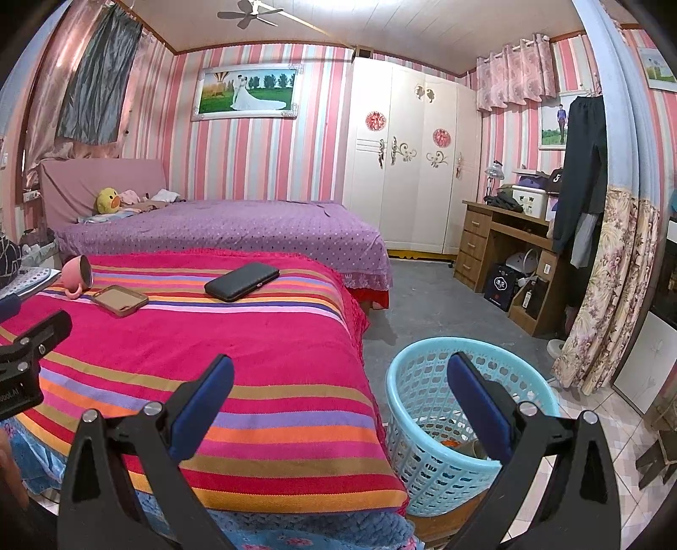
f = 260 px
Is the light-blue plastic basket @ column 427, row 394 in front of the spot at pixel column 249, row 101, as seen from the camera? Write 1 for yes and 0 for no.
1
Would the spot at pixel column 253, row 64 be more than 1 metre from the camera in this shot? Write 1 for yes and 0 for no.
1
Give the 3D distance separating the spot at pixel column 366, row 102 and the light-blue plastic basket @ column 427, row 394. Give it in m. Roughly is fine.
~2.6 metres
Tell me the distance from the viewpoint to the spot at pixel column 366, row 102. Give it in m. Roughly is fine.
~2.2 metres
